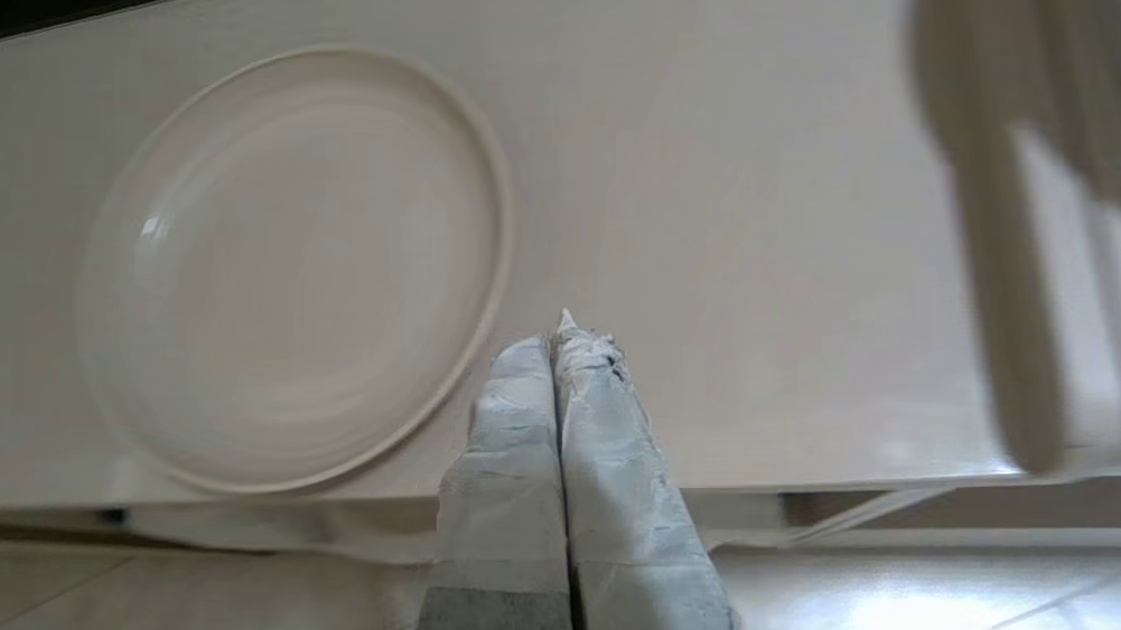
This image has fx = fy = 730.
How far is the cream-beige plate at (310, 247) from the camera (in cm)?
30.5
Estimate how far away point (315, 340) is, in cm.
31.8
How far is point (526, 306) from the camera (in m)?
0.296
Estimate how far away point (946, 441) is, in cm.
24.6
